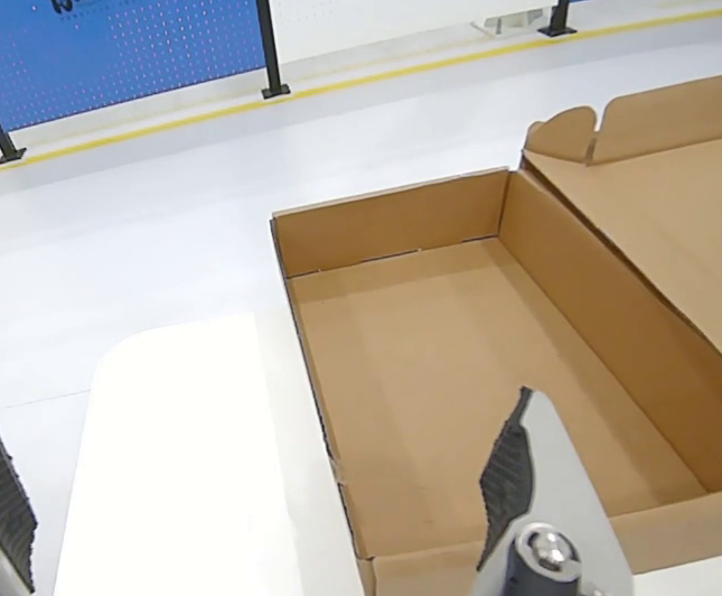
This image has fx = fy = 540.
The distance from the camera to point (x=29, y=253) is 6.0 ft.
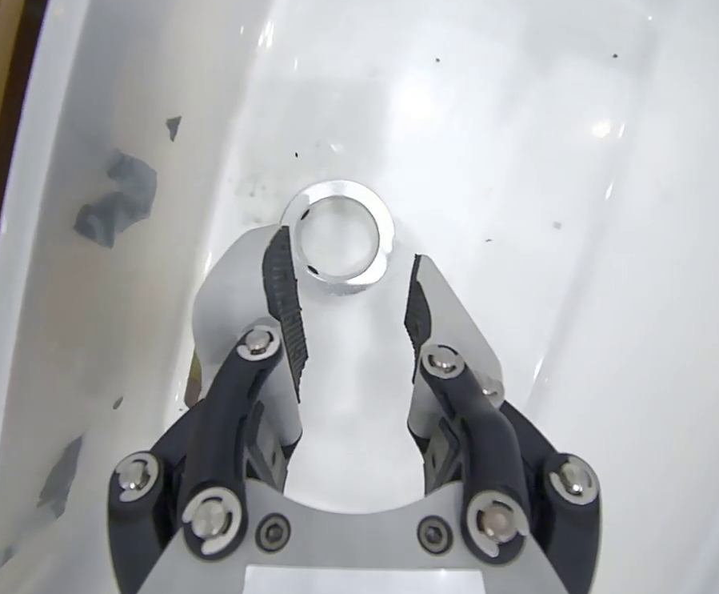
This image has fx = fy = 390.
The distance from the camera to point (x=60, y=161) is 0.3 ft.
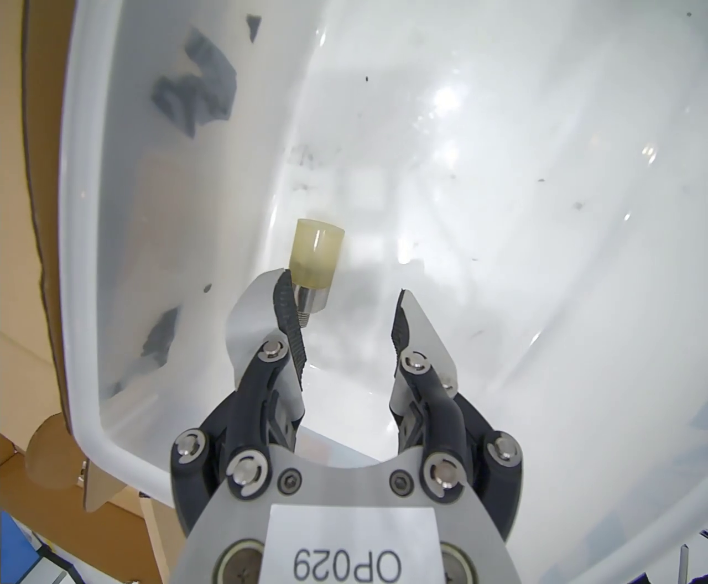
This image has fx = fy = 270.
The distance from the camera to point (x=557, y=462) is 0.6 ft.
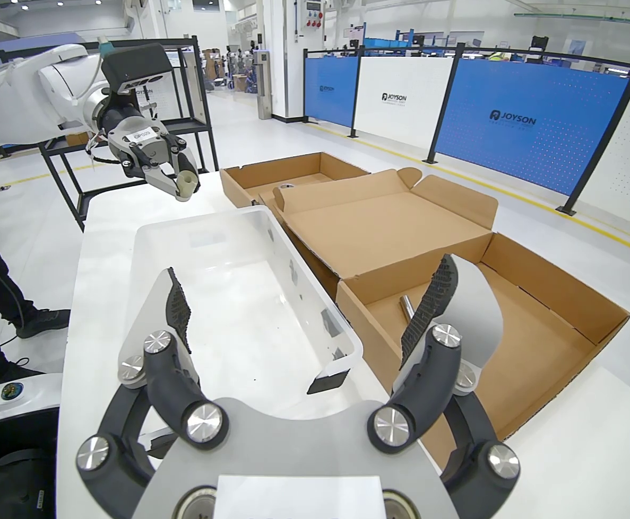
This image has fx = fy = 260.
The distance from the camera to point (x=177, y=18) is 13.7 ft.
